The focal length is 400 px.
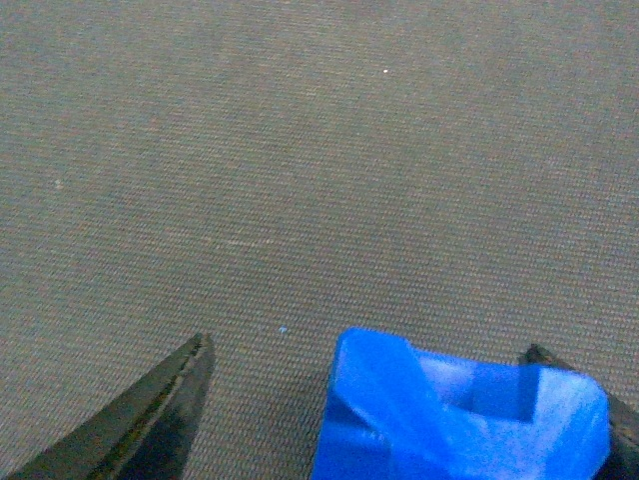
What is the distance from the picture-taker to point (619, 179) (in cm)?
17.5

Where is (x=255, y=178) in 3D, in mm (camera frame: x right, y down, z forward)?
(-31, -31, 177)

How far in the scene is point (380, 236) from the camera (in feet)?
0.536

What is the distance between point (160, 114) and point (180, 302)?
97 millimetres

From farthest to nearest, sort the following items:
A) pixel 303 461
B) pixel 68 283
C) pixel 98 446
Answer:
pixel 68 283 > pixel 303 461 > pixel 98 446

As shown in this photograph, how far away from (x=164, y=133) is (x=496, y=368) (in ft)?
0.582

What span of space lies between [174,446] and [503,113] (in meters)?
0.190

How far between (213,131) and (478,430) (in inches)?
6.74

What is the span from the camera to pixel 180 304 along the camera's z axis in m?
0.159

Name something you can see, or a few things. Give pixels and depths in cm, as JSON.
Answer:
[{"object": "dark tabletop", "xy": [299, 150], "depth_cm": 18.2}]

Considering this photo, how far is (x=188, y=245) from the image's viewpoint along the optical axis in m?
0.168

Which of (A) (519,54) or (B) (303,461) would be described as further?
(A) (519,54)

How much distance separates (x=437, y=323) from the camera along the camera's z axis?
14.8 centimetres

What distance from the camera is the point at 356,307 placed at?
15.3cm

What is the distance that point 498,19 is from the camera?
0.705 feet

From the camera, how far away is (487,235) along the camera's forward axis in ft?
0.529

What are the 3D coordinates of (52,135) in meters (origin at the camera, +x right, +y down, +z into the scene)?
(-0.131, -0.054, 0.192)

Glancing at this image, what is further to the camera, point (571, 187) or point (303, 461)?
point (571, 187)
